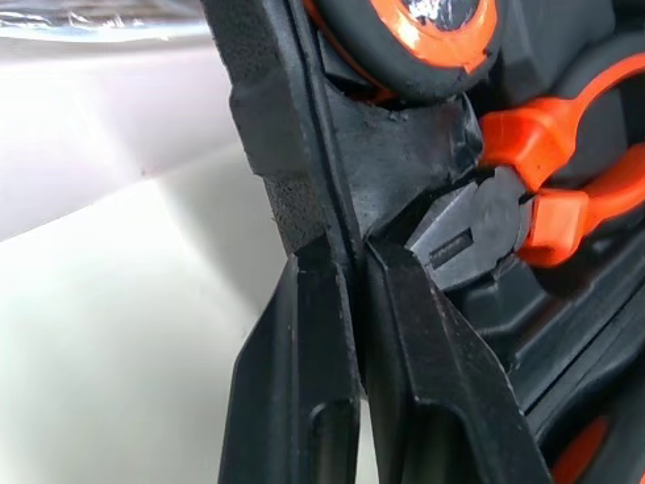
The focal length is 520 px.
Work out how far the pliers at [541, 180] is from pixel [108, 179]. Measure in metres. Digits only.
0.170
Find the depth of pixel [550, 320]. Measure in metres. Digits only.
0.127
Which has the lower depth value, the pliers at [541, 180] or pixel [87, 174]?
pliers at [541, 180]
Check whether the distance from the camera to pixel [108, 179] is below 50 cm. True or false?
True.
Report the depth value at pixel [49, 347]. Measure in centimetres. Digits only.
15.9
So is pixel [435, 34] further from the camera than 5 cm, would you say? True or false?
True.
